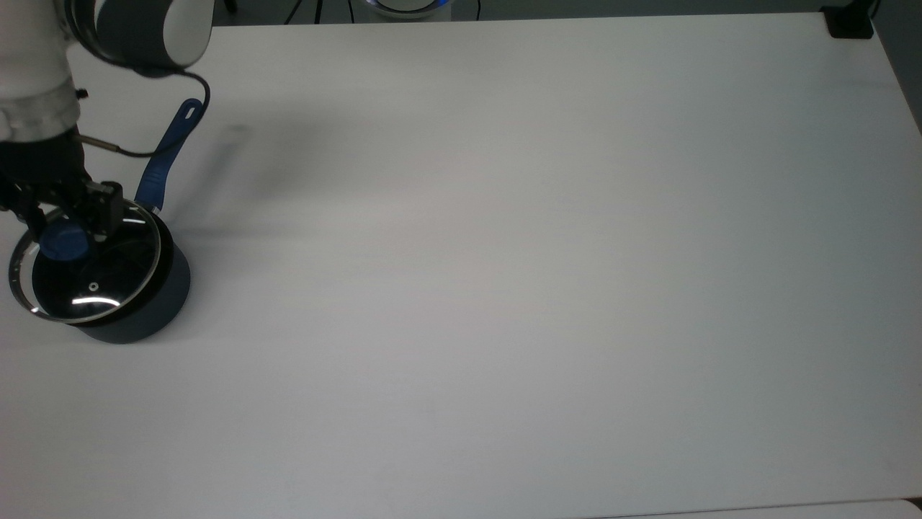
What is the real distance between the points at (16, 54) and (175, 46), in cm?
12.1
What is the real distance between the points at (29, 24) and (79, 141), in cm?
14.1
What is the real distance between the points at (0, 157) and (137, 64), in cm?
17.3
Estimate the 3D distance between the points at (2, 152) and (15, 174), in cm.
2.5
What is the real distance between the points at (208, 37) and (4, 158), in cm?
22.4
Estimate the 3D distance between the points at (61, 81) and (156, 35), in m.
0.106
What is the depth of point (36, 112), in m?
0.567
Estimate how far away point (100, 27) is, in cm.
55.1
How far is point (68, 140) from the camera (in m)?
0.627
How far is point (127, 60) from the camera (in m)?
0.562
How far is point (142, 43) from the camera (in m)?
0.550
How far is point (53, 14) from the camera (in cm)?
54.7
